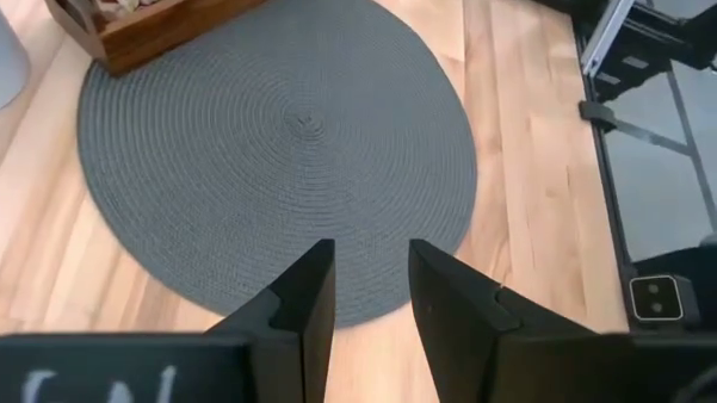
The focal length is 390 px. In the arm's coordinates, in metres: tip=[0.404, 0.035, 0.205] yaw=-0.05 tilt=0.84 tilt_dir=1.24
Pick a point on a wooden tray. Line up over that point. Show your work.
Wooden tray: pixel (124, 41)
Going straight down, the gripper lands at: (271, 332)
Offset right in the image ≈ -0.135 m
Offset up in the image ≈ 0.201 m
Image right, in the arm's axes = (cos(yaw), sin(yaw)) = (cos(-0.05), sin(-0.05)) = (0.999, -0.050)
Image up, in the arm's axes = (-sin(yaw), cos(yaw)) = (0.050, 0.999)
Move = offset right × image right + offset up × image up = -0.135 × (0.999, -0.050) + 0.201 × (0.050, 0.999) = (-0.125, 0.208) m
New position = tip + move = (0.404, 0.035) + (-0.125, 0.208) = (0.279, 0.243) m
Length of the move = √((-0.125)² + 0.208²) = 0.243 m
Lined up before moving (within 0.02 m)? 0.243 ≥ 0.02, so no
